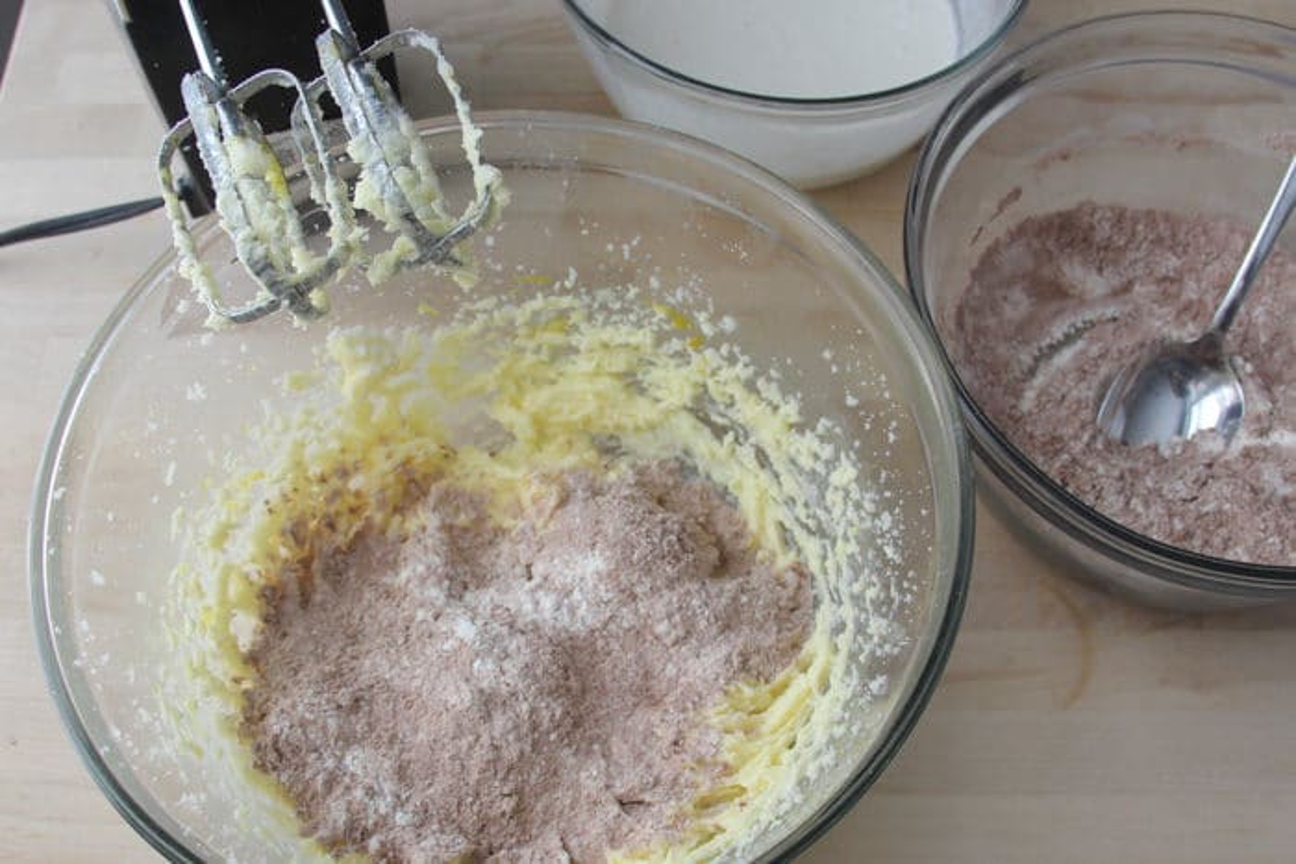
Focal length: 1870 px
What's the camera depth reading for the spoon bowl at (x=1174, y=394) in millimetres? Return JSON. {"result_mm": 585}
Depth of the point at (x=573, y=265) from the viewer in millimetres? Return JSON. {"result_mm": 588}
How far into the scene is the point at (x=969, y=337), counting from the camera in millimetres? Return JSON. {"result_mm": 595}
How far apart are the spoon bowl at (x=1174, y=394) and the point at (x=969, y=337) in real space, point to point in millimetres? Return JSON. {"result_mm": 66}
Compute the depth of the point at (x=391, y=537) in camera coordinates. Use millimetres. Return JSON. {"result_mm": 576}
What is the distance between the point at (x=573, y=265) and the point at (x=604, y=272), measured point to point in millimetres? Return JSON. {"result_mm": 10}
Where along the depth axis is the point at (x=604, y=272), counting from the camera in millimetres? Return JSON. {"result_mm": 589}
